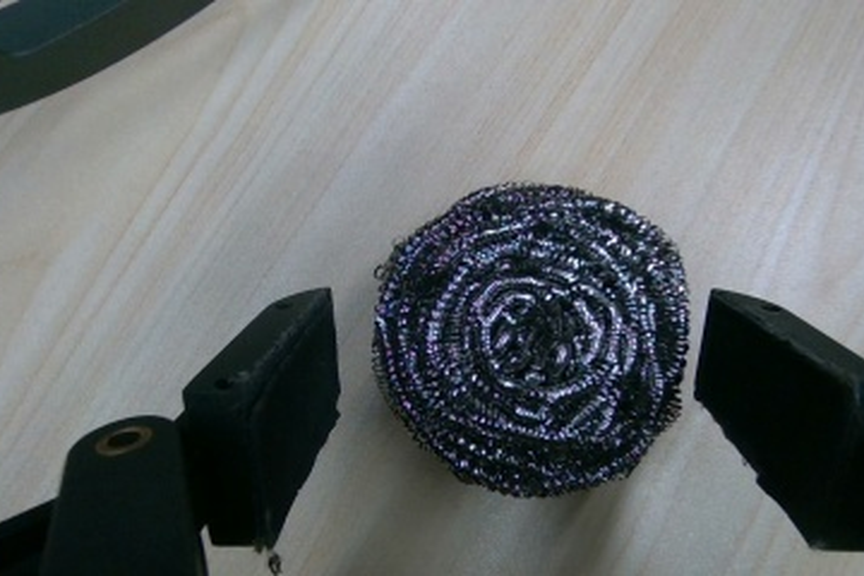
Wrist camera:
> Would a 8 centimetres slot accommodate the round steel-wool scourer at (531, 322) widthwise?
yes
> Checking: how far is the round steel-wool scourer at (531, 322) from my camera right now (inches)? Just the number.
3.5
